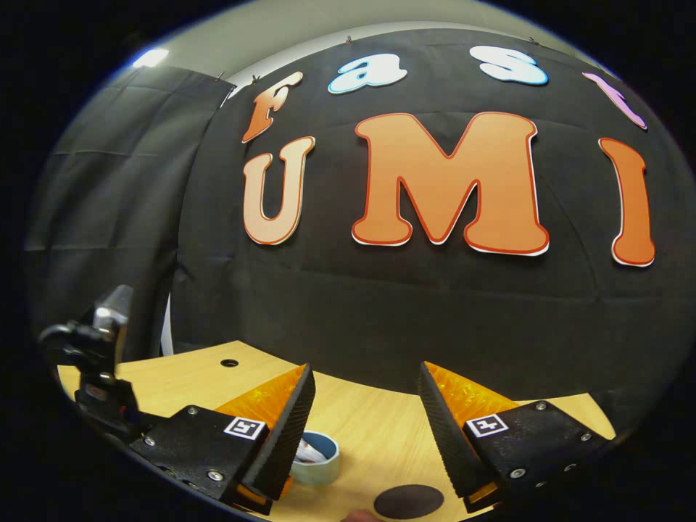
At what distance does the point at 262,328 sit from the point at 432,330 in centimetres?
46.9

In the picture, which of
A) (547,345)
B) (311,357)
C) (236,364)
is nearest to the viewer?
(547,345)

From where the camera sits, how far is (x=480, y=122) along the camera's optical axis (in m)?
0.30

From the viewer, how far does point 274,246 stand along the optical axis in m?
0.57

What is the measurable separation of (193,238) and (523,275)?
34.94 inches

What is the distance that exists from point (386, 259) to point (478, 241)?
17.2cm

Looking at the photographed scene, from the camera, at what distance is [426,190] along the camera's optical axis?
0.37 meters

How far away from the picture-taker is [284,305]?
0.56 meters

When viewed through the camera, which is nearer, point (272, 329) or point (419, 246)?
point (419, 246)

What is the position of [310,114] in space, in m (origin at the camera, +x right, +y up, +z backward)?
(-0.105, 0.434, -0.488)

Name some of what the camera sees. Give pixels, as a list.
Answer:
- coaster [408,501]
- cup [317,455]

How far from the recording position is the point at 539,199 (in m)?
0.27

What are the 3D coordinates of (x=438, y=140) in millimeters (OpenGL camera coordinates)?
(160, 251, -344)

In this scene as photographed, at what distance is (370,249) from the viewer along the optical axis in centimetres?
44.1

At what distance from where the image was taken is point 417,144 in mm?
364

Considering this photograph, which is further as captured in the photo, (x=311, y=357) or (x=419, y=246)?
(x=311, y=357)

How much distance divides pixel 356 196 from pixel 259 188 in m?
0.31

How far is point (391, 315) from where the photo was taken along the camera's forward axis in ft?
1.42
